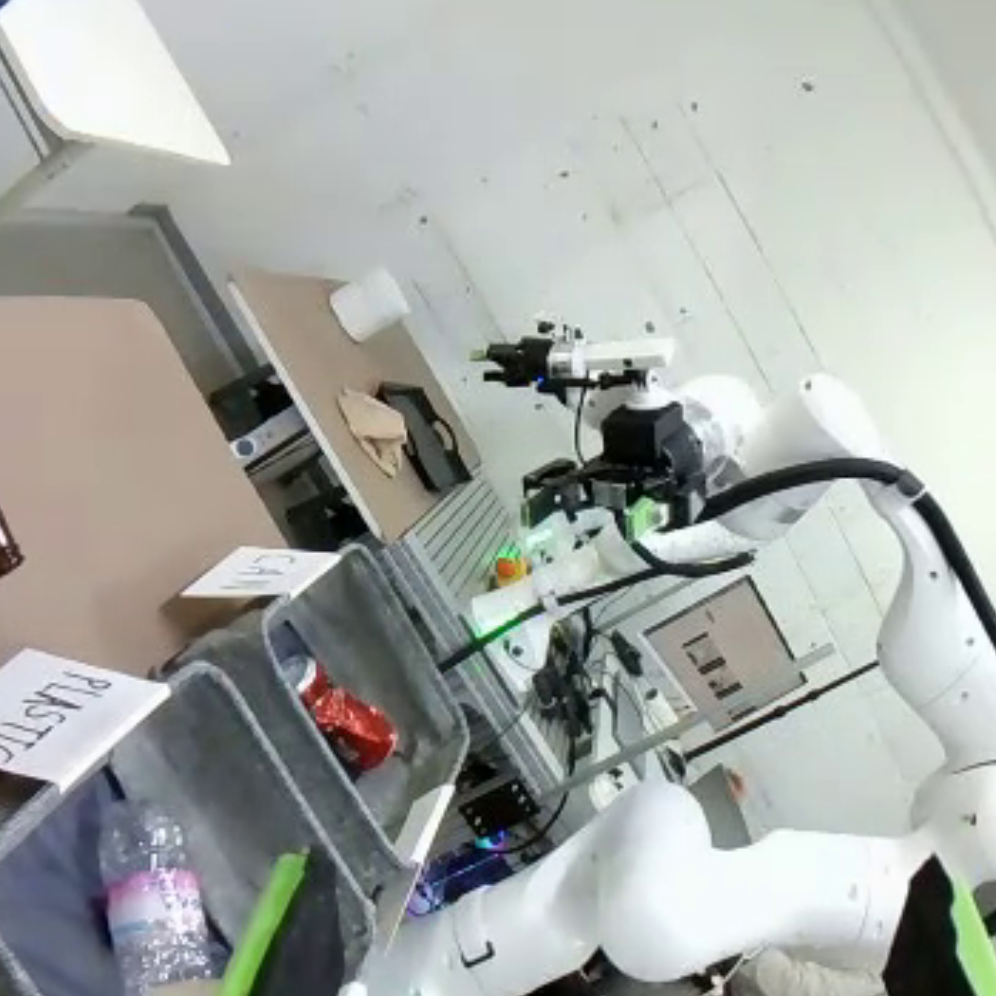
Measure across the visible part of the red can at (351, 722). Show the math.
Physical span ≈ 11.5 cm
Opposite edges: (309, 658), (380, 764)
Span in the image = sqrt((380 - 309)^2 + (764 - 658)^2) = 128 px
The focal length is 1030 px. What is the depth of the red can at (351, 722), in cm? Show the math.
Depth = focal length * physical span / span in the image = 1030 * 11.5 / 128 = 92.5 cm
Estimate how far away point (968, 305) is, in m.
3.060
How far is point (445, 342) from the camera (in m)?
3.326
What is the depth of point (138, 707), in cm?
52.5
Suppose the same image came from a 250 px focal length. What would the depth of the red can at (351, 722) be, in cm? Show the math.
Depth = focal length * physical span / span in the image = 250 * 11.5 / 128 = 22.5 cm
